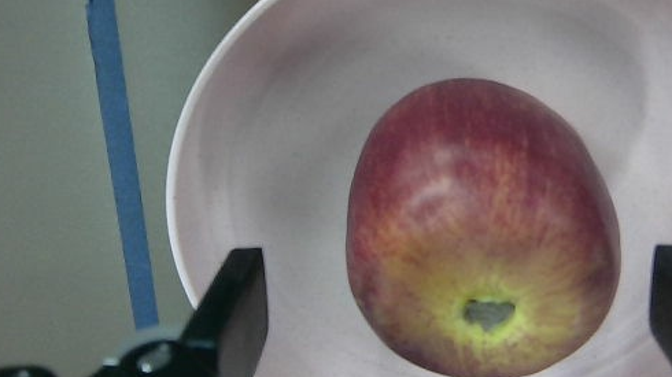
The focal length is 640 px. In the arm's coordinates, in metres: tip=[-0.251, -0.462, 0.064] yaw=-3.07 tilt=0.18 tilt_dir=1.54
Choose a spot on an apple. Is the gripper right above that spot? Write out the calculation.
Apple: at (483, 225)
Going straight down, the gripper lands at: (456, 261)
Error right in the image: about 0.005 m
Error up in the image: about 0.017 m
Image right, in the arm's axes = (cos(yaw), sin(yaw)) = (cos(-3.07), sin(-3.07)) = (-0.997, -0.072)
Image up, in the arm's axes = (-sin(yaw), cos(yaw)) = (0.072, -0.997)
Move = error right * image right + error up * image up = 0.005 * (-0.997, -0.072) + 0.017 * (0.072, -0.997) = (-0.004, -0.017) m
Goal = tip + move = (-0.251, -0.462) + (-0.004, -0.017) = (-0.255, -0.479) m
Length of the move = sqrt((-0.004)^2 + (-0.017)^2) = 0.017 m
Lined up (within 0.02 m)? 0.017 < 0.02, so yes
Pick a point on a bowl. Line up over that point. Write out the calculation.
Bowl: at (561, 11)
Going straight down, the gripper lands at: (456, 261)
Error right in the image: about 0.032 m
Error up in the image: about 0.050 m
Image right, in the arm's axes = (cos(yaw), sin(yaw)) = (cos(-3.07), sin(-3.07)) = (-0.997, -0.072)
Image up, in the arm's axes = (-sin(yaw), cos(yaw)) = (0.072, -0.997)
Move = error right * image right + error up * image up = 0.032 * (-0.997, -0.072) + 0.050 * (0.072, -0.997) = (-0.028, -0.052) m
Goal = tip + move = (-0.251, -0.462) + (-0.028, -0.052) = (-0.279, -0.514) m
Length of the move = sqrt((-0.028)^2 + (-0.052)^2) = 0.059 m
Lined up before moving (within 0.02 m)? 0.059 >= 0.02, so no
